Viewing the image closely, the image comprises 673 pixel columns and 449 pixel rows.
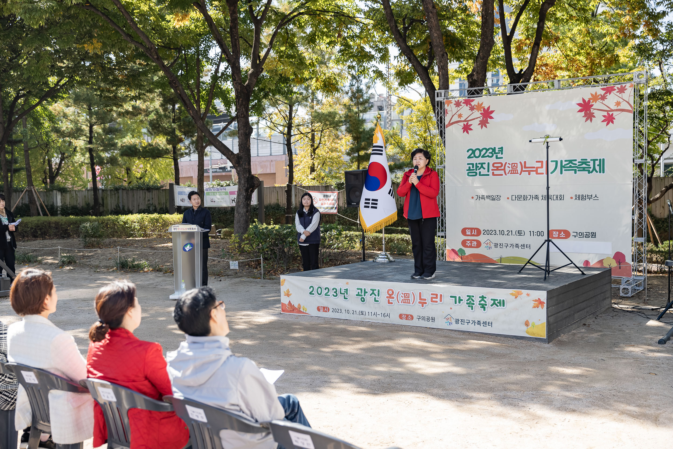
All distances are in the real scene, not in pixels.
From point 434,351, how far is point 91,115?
24206 millimetres

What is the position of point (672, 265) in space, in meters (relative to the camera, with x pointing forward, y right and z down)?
(6.75, 4.13, 0.50)

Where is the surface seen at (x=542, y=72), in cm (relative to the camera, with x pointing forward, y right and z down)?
(1545, 580, -430)

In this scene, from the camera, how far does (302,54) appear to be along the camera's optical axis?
14.3 meters

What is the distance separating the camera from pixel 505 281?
6.93 meters

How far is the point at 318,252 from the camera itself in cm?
969

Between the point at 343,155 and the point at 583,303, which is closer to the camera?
the point at 583,303

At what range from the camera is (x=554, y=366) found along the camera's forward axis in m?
5.17

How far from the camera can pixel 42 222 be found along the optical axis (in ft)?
64.8

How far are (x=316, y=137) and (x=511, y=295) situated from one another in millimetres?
22160

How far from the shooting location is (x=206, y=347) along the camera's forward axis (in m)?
2.30

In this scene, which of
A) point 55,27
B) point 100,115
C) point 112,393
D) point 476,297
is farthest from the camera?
point 100,115

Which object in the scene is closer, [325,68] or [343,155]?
[325,68]

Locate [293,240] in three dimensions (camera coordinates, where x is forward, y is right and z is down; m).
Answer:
(11.50, -0.91, 0.33)

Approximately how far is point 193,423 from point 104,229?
17.4m

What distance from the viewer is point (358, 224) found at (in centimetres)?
2200

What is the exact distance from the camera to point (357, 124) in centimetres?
2220

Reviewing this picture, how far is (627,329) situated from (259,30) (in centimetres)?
1015

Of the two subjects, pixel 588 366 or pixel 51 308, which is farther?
pixel 588 366

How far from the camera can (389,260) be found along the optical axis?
32.2 feet

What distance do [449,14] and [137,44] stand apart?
22.4 feet

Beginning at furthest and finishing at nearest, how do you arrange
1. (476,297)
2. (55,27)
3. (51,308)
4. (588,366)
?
(55,27)
(476,297)
(588,366)
(51,308)

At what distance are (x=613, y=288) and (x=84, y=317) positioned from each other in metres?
8.66
